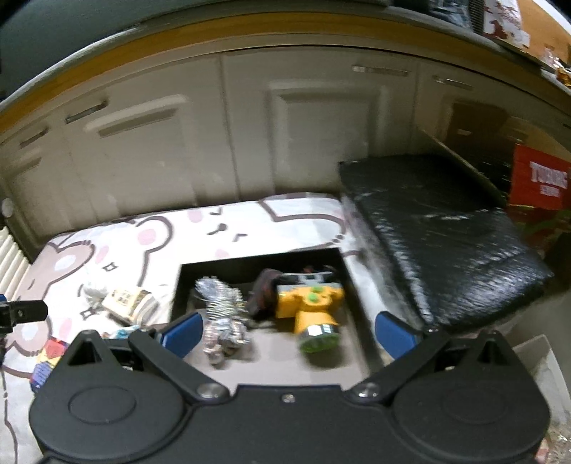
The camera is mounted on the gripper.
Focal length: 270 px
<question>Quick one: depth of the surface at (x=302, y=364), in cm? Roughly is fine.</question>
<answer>roughly 28 centimeters</answer>
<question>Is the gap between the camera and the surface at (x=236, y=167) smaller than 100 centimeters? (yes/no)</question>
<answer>yes</answer>
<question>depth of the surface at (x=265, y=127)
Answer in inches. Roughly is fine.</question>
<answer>roughly 19 inches</answer>
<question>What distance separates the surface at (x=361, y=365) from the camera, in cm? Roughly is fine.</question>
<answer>roughly 27 centimeters</answer>
